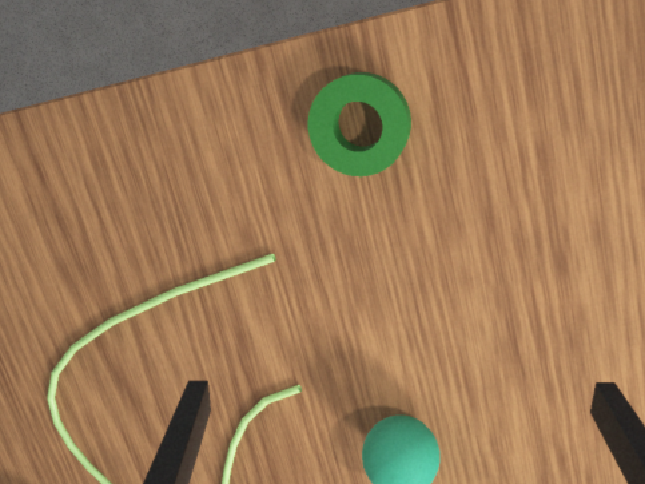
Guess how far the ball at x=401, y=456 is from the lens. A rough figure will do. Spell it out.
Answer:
forty-five centimetres
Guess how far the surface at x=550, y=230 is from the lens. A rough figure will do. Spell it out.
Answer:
forty-three centimetres
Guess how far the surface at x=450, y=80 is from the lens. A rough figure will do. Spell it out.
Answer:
forty-two centimetres
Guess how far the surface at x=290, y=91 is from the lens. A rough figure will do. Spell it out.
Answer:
forty-four centimetres
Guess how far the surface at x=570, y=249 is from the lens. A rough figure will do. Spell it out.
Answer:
forty-three centimetres
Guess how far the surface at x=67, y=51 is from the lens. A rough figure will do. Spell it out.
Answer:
one hundred eighteen centimetres
